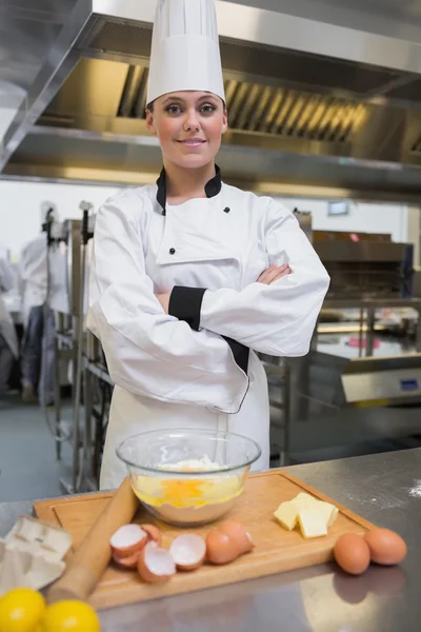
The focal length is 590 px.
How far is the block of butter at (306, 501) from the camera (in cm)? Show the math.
Opposite edges: (291, 500), (317, 500)
Physical span: about 3.8 cm
Apparent span = 317 - 291 = 26 px
Distance from the camera = focal length * physical span / apparent span = 590 * 3.8 / 26 = 86.2 cm
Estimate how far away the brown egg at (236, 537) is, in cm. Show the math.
Opposite edges: (225, 521), (251, 551)
Physical span: about 5.0 cm
Apparent span = sqrt((251 - 225)^2 + (551 - 521)^2) = 40 px
Distance from the camera = focal length * physical span / apparent span = 590 * 5.0 / 40 = 73.8 cm
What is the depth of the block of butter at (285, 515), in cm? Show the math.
Opposite edges: (288, 500), (288, 530)
Physical span: about 4.3 cm
Apparent span = 530 - 500 = 30 px
Distance from the camera = focal length * physical span / apparent span = 590 * 4.3 / 30 = 84.6 cm
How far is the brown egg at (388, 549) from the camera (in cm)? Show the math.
Opposite edges: (368, 546), (407, 546)
Physical span: about 5.0 cm
Apparent span = 407 - 368 = 39 px
Distance from the camera = focal length * physical span / apparent span = 590 * 5.0 / 39 = 75.6 cm
